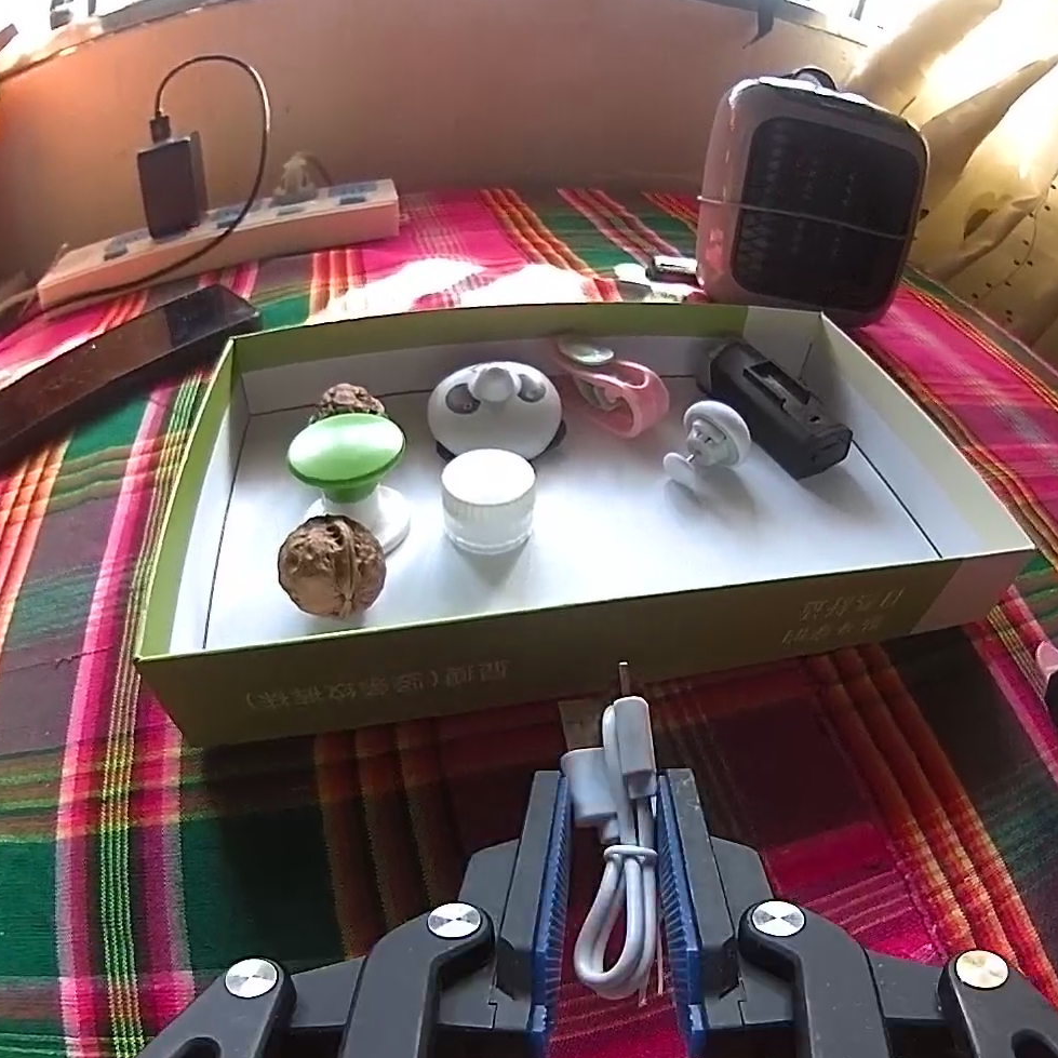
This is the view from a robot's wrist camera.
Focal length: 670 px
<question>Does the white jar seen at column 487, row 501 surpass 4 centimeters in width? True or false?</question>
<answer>False.</answer>
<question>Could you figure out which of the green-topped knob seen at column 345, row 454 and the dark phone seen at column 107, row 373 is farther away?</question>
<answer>The dark phone.</answer>
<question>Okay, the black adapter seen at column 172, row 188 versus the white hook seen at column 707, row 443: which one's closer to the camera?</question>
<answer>The white hook.</answer>
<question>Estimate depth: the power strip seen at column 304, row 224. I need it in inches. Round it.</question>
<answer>13 inches.</answer>
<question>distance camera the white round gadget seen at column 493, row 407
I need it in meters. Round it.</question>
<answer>0.21 meters.</answer>
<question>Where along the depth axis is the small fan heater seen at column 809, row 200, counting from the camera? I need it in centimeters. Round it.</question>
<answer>27 centimeters.</answer>
